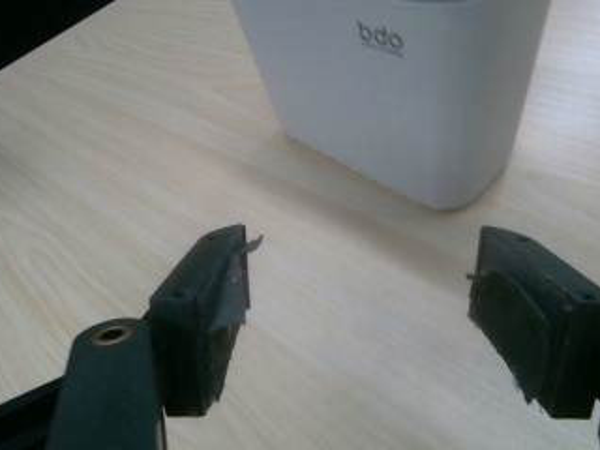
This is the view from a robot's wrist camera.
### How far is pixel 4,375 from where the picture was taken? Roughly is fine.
21 cm.

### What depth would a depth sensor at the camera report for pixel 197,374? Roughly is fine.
7 cm.

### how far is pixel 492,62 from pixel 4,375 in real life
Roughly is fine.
27 cm.

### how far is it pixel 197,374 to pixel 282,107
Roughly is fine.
20 cm.

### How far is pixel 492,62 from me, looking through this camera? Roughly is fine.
14 cm.

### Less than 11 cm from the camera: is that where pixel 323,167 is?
No.

